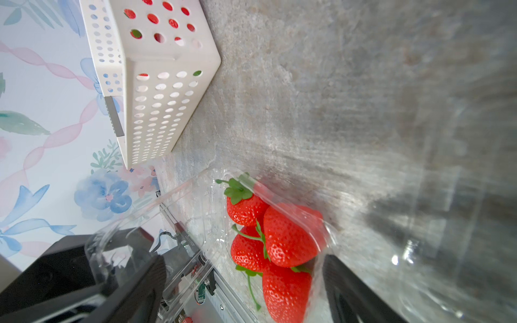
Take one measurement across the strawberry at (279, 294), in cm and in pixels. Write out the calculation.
Physical span ~ 3.3 cm
Edges: (262, 290), (307, 301)
Span in the image = sqrt((307 - 262)**2 + (301 - 290)**2) = 46 px
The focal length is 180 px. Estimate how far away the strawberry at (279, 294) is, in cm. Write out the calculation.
Distance from the camera = focal length * physical span / span in the image = 180 * 3.3 / 46 = 12.9 cm
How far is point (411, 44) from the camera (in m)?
0.07
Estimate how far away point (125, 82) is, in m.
0.14
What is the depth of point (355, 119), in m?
0.10
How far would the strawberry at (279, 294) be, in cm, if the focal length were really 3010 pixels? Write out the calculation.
Distance from the camera = focal length * physical span / span in the image = 3010 * 3.3 / 46 = 215.9 cm
